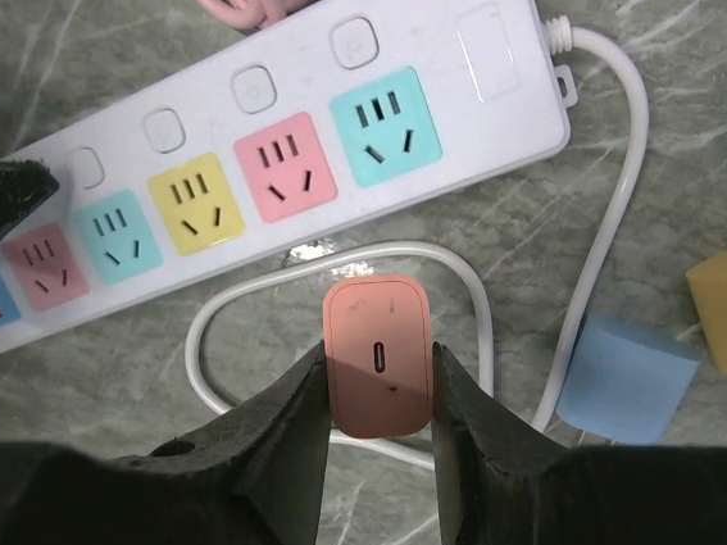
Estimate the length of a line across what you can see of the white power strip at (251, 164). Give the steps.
Real size ≈ 7.7 cm
Opposite edges: (213, 56), (282, 251)
Size in the image = √((282 − 213)² + (251 − 56)²) = 207 px
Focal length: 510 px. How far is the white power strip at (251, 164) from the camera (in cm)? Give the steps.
Distance from the camera = focal length × real size ÷ size in the image = 510 × 7.7 ÷ 207 = 19.0 cm
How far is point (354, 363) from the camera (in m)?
0.130
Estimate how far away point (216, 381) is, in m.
0.260
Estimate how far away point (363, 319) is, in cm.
12.9
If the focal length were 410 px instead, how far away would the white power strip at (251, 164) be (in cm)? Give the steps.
Distance from the camera = focal length × real size ÷ size in the image = 410 × 7.7 ÷ 207 = 15.3 cm
